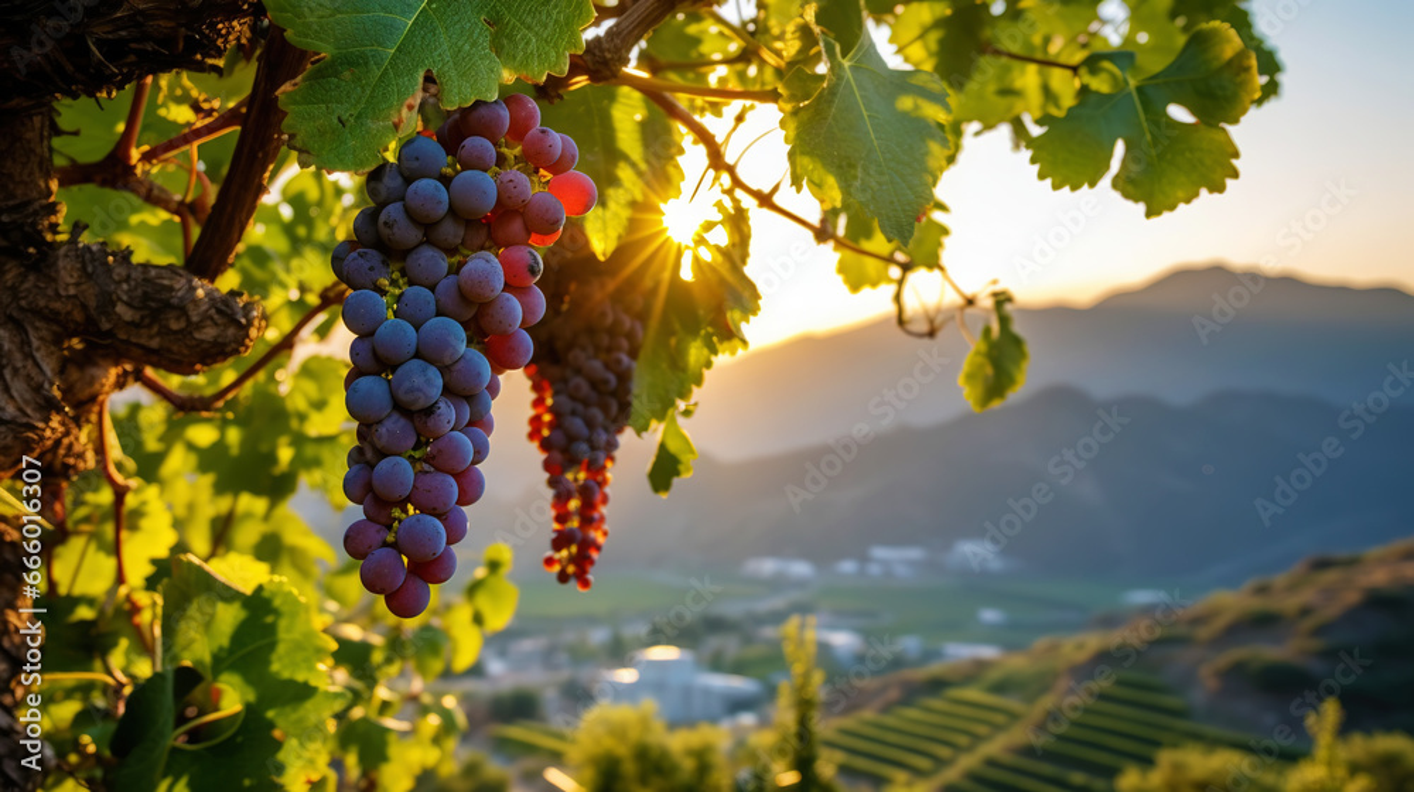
Seen from the camera, the bunch of blue grapes at 443,328 lies at a depth of 13.2 inches.
The estimated length of the bunch of blue grapes at 443,328 is 6.7 inches.
